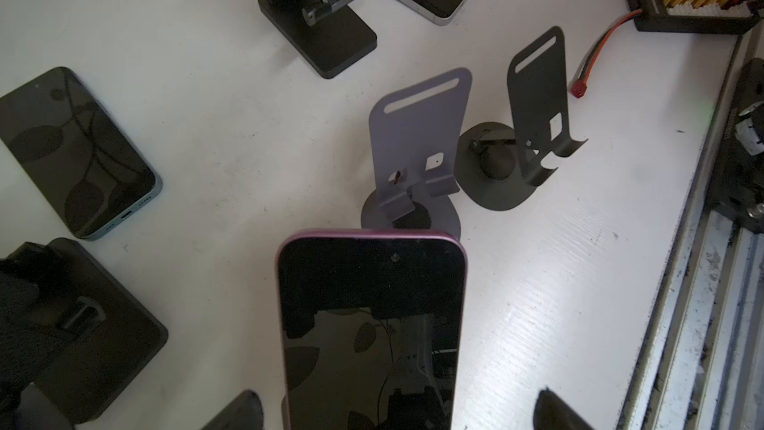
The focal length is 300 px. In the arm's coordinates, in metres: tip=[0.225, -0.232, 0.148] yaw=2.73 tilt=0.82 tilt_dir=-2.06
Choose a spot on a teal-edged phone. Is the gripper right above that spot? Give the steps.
Teal-edged phone: at (71, 151)
Where the gripper would land: (393, 392)
Error right in the picture ≈ -0.261 m
Error up in the picture ≈ 0.161 m
Picture right, in the arm's axes = (cos(yaw), sin(yaw)) = (cos(2.73), sin(2.73)) = (-0.916, 0.400)
Picture up, in the arm's axes = (-sin(yaw), cos(yaw)) = (-0.400, -0.916)
Move = error right × picture right + error up × picture up = -0.261 × (-0.916, 0.400) + 0.161 × (-0.400, -0.916) = (0.175, -0.252) m
New position = tip + move = (0.225, -0.232) + (0.175, -0.252) = (0.400, -0.484) m
Distance to move = √(0.175² + (-0.252)²) = 0.307 m
Lined up (within 0.02 m)? 0.307 ≥ 0.02, so no
